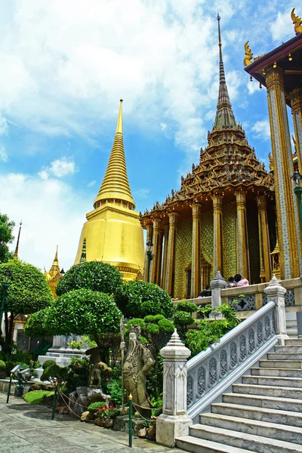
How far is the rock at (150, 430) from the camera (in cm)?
672.7
